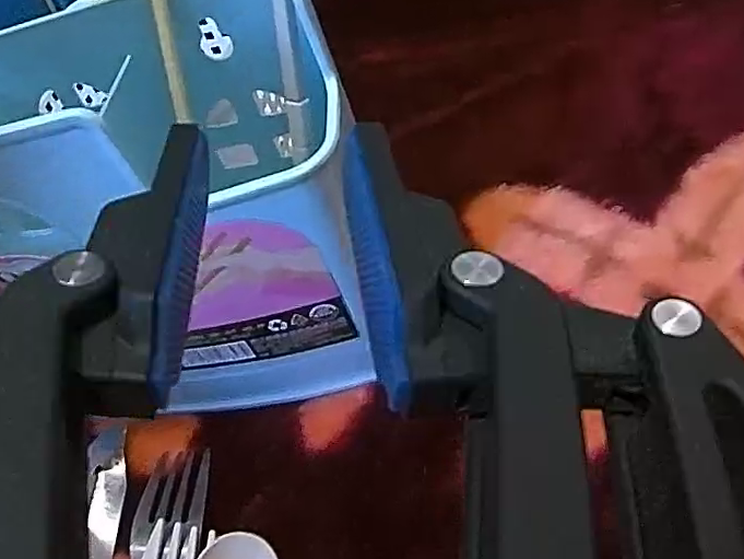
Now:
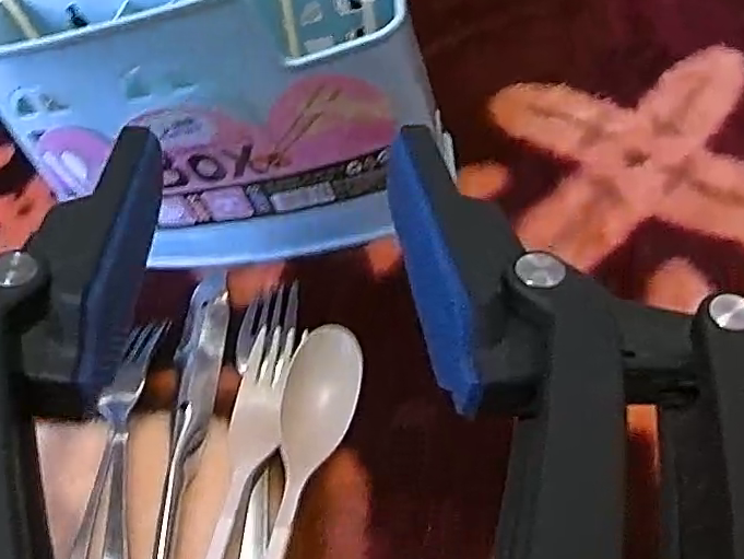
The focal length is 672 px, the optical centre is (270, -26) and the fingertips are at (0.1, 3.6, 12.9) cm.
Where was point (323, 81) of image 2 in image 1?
[224, 229]
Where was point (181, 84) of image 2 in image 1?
[34, 225]
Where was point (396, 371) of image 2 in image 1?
out of view
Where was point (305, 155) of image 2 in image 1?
[208, 313]
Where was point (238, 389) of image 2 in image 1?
out of view
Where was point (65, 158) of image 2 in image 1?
out of view
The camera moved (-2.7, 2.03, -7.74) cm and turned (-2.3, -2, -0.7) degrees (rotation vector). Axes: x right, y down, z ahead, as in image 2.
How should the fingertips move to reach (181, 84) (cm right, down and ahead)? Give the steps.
In image 1: (34, 225)
Lens distortion: too large to triangulate
Depth ≈ 25.3 cm
Right of the camera = (x - centre x) * depth / focal length = (181 - 270) * 25.3 / 672 = -3.4 cm
Down from the camera = (y - centre y) * depth / focal length = (84 - (-26)) * 25.3 / 672 = 4.1 cm
Offset = (right, down, depth) - fingertips = (-3.4, 4.1, 25.3) - (0.1, 3.6, 12.9) = (-3.5, 0.5, 12.4) cm
Would closing now pinch that exact spot? no
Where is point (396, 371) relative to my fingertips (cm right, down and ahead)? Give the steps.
In image 1: out of view, so can't triangulate
Depth ≈ 21.3 cm
Right of the camera ≈ 4.6 cm
Down from the camera ≈ 14.6 cm
Offset = (right, down, depth) - fingertips = (4.6, 14.6, 21.3) - (0.1, 3.6, 12.9) = (4.5, 11.0, 8.4) cm
Would closing now pinch that exact spot? no
